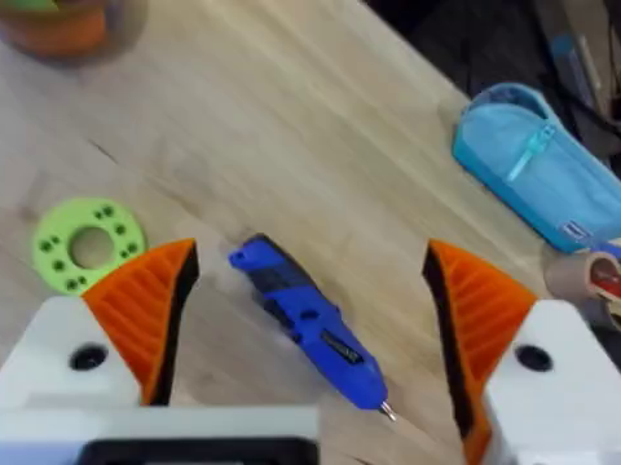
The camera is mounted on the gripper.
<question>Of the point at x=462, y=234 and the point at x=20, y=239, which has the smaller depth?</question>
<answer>the point at x=20, y=239</answer>
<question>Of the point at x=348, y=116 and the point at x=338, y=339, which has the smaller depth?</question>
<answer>the point at x=338, y=339</answer>
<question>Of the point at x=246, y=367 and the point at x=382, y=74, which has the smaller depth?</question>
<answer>the point at x=246, y=367</answer>
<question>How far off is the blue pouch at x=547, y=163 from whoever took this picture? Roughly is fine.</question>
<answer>20 inches</answer>
